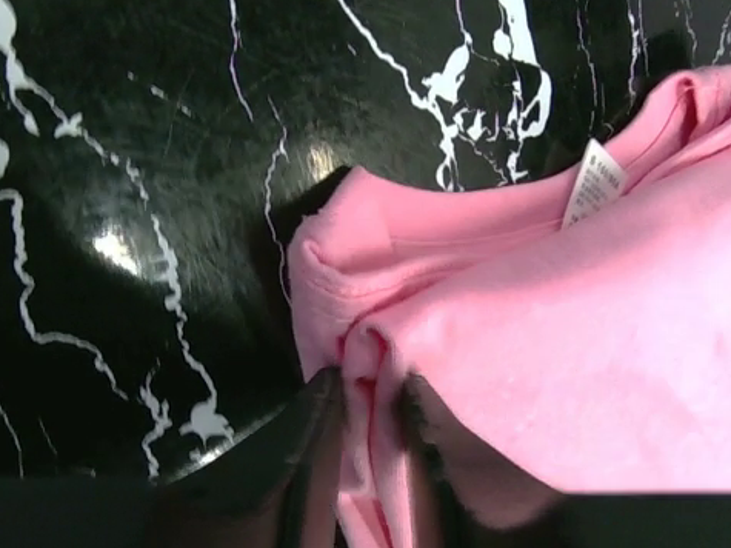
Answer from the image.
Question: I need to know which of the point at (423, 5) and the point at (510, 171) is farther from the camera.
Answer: the point at (510, 171)

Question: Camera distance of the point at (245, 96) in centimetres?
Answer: around 13.2 centimetres

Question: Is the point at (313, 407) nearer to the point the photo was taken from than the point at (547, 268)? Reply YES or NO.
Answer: YES

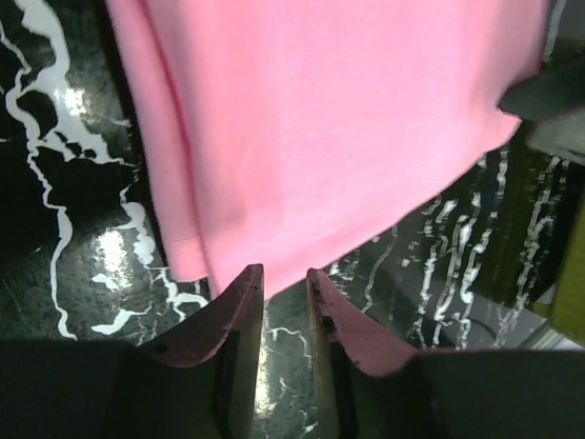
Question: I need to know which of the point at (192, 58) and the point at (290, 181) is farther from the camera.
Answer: the point at (290, 181)

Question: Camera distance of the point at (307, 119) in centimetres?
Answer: around 16.6 centimetres

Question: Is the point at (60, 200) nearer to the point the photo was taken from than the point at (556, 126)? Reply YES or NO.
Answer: YES

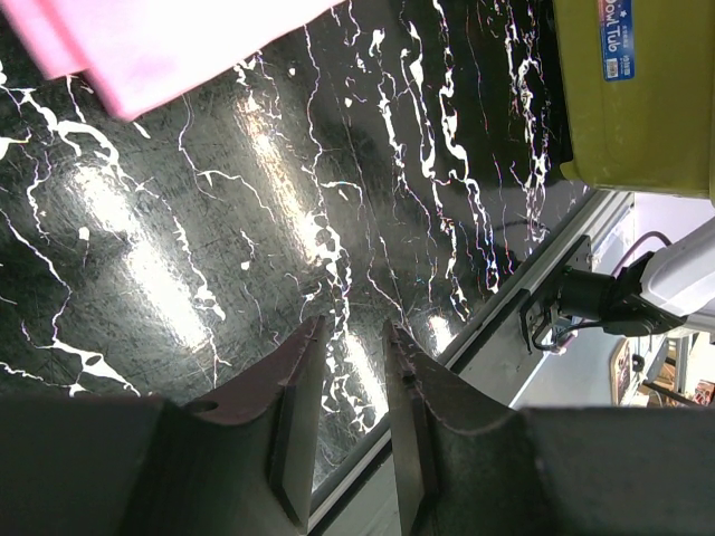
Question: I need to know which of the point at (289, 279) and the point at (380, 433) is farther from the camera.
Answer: the point at (380, 433)

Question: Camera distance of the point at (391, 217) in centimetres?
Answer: around 35.7 centimetres

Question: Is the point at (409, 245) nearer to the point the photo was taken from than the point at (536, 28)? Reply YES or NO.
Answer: YES

